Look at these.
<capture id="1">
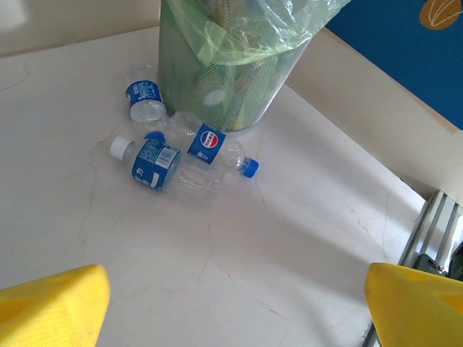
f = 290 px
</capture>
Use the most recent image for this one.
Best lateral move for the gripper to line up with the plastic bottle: left.
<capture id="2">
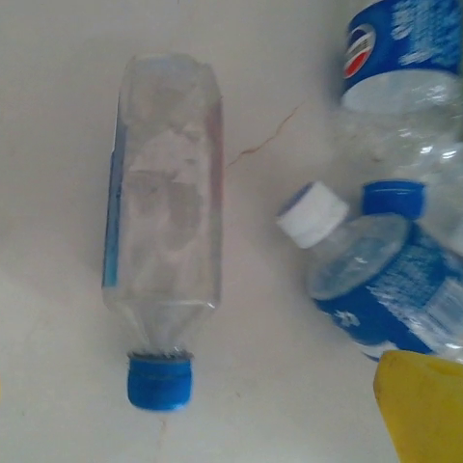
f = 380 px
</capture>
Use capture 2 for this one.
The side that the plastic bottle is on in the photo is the right.
